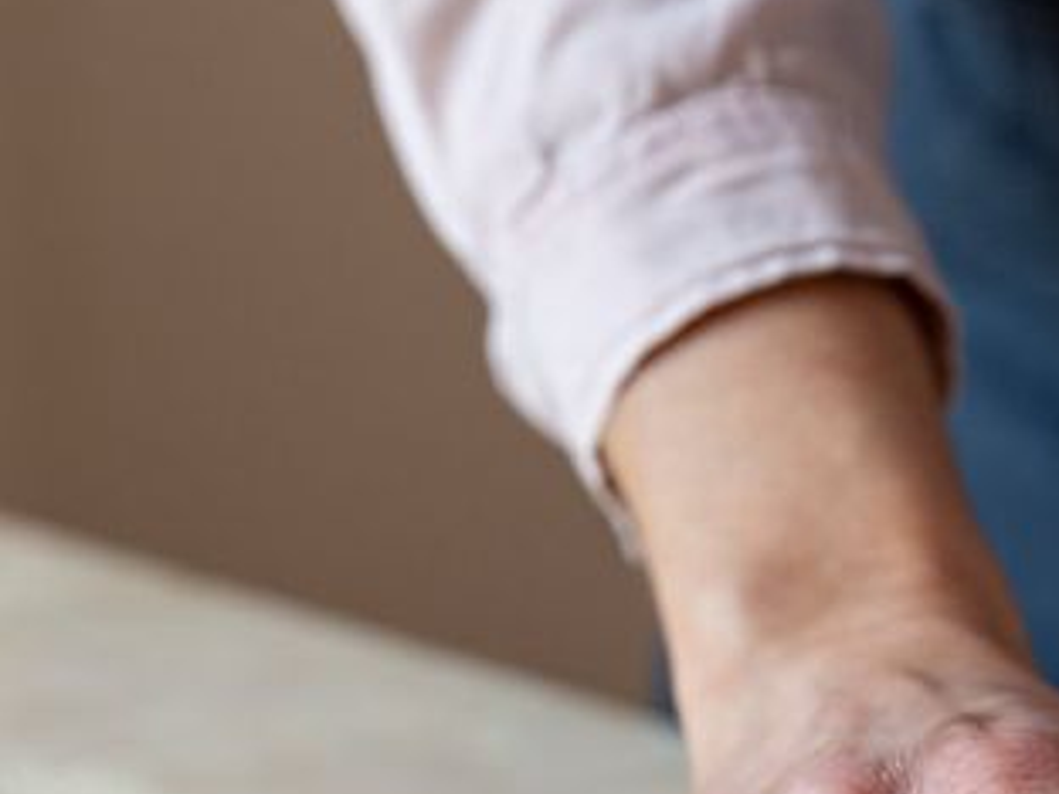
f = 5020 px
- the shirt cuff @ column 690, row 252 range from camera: 92 cm
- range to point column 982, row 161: 109 cm
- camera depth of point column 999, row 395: 112 cm
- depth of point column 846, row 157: 94 cm
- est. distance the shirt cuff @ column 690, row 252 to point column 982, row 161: 18 cm
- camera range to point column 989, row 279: 111 cm
